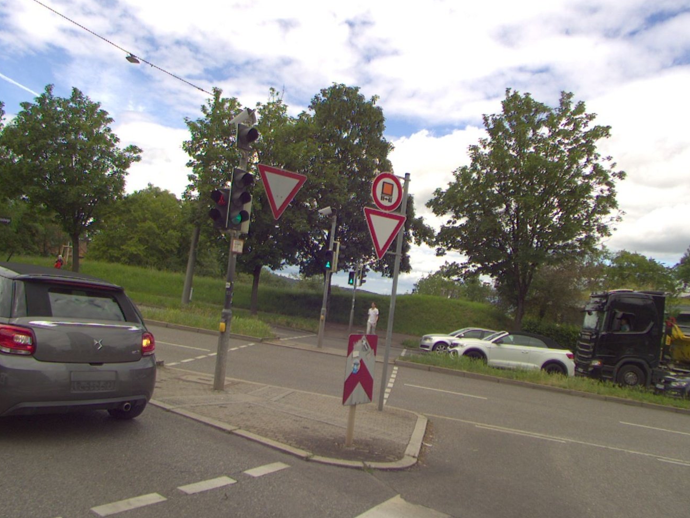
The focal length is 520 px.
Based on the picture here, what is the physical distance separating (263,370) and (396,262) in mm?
19217

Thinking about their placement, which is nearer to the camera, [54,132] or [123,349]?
[123,349]

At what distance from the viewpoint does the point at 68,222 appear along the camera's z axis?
88.6 ft

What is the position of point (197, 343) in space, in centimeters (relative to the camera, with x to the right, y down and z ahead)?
(-399, 219, 1390)

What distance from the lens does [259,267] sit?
25567mm

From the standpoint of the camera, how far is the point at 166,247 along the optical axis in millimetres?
71659

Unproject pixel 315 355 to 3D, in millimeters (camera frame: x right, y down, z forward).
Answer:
(-870, 2690, 14958)

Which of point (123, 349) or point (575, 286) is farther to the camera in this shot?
point (575, 286)

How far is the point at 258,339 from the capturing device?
50.7ft

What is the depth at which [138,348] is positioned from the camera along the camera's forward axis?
4.72 m

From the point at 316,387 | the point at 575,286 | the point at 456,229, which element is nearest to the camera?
the point at 316,387

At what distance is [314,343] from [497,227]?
9.11m

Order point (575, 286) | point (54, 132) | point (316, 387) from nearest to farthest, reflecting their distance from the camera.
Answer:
1. point (316, 387)
2. point (54, 132)
3. point (575, 286)

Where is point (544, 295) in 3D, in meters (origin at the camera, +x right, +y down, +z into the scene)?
(11.13, 2.00, 29.22)

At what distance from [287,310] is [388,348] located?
418 inches

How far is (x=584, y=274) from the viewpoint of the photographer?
102 feet

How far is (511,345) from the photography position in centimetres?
1742

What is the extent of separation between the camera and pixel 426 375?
14.3m

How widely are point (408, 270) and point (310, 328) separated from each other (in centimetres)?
824

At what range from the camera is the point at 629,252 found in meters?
68.4

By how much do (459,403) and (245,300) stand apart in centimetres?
2328

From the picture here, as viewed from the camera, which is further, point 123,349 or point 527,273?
point 527,273

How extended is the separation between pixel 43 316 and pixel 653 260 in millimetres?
74906
